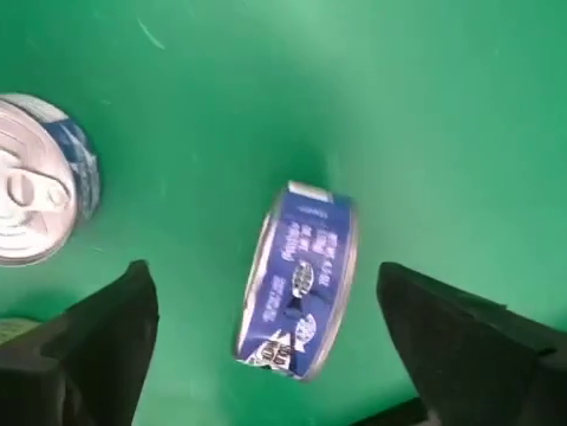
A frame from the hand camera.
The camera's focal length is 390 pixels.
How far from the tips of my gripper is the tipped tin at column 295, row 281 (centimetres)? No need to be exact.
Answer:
Close to 1 centimetre.
